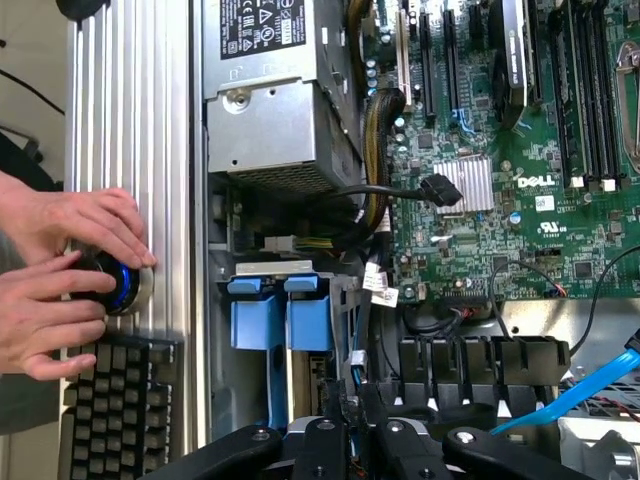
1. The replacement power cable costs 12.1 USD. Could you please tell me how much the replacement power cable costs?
The replacement power cable costs 12.1 USD.
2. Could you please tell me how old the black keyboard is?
The photo can't show its age.
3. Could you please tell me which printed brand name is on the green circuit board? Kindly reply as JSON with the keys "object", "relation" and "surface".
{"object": "DELL brand name", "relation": "on", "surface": "green circuit board"}
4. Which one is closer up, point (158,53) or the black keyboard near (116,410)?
the black keyboard near (116,410)
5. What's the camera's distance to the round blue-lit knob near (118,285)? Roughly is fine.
38 centimetres
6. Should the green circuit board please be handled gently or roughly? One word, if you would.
Gently
